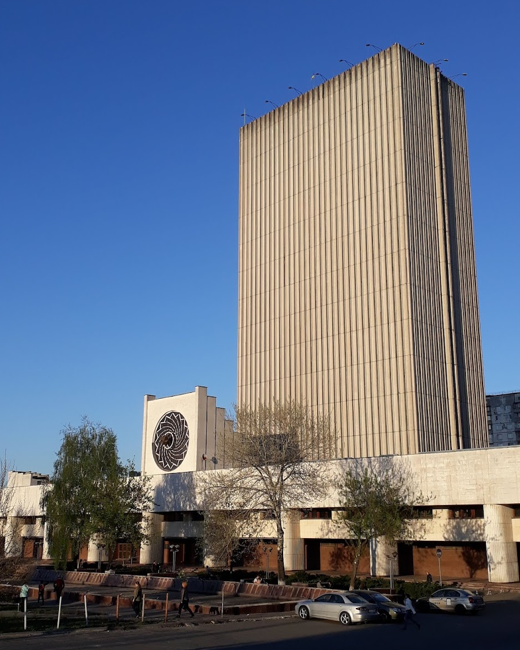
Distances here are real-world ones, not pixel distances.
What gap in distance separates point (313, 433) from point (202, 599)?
1415cm

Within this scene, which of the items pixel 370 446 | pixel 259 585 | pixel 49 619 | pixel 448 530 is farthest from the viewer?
pixel 370 446

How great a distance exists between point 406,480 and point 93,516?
24.9m

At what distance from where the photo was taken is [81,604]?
3836cm

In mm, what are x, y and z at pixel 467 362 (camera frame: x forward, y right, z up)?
(71897, 21074, -3823)

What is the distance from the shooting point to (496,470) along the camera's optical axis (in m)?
46.2

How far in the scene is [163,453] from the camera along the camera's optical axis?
76451 millimetres

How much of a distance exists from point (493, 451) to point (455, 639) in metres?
23.8

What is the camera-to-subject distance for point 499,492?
150 ft

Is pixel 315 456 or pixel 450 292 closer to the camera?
pixel 315 456

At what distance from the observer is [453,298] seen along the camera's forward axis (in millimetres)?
72448

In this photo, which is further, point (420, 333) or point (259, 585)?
point (420, 333)

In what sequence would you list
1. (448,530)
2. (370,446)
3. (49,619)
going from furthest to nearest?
1. (370,446)
2. (448,530)
3. (49,619)

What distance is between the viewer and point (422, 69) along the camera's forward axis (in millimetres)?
77220

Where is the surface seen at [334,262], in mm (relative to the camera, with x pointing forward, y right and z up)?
(76246, 7968, 6721)

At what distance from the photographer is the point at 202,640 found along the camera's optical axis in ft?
80.8

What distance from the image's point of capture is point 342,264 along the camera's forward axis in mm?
75122

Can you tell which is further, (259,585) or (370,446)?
(370,446)

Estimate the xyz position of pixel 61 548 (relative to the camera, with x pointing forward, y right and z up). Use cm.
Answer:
(5645, -1575, -1782)

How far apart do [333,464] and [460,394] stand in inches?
799

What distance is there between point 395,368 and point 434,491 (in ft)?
67.6

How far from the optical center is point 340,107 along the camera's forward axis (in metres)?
79.3

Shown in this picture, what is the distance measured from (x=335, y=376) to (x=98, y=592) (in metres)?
36.8
